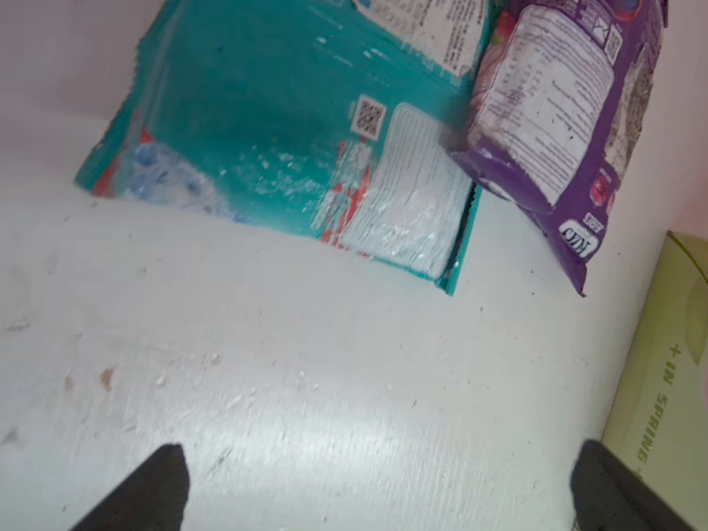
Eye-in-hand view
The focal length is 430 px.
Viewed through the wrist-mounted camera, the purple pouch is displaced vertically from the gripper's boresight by 69 millimetres up.
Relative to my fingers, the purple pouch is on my right.
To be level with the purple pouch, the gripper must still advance 119 millimetres.
